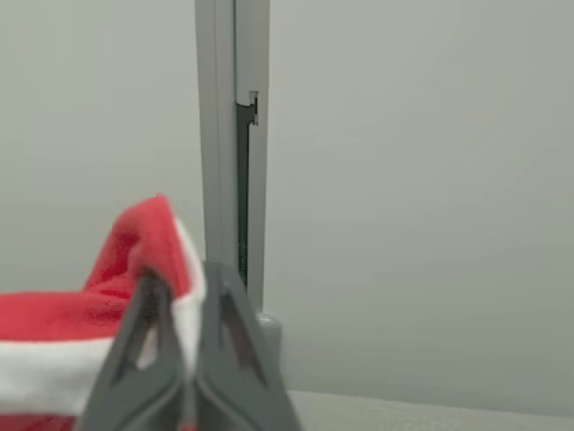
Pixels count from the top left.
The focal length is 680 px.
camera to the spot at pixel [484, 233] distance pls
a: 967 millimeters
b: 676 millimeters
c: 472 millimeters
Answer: b
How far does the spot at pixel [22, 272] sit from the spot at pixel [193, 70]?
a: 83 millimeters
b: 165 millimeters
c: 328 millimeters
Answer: c
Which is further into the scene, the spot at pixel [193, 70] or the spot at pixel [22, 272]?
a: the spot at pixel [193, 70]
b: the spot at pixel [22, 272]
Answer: b
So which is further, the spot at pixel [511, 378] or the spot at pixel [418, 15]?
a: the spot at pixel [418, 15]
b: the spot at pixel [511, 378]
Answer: b
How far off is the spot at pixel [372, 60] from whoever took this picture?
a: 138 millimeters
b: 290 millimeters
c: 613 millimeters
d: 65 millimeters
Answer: c
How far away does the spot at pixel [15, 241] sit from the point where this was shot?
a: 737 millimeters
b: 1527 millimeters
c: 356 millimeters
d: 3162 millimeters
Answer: a
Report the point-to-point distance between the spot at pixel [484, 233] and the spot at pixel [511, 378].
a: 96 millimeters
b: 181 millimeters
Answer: b
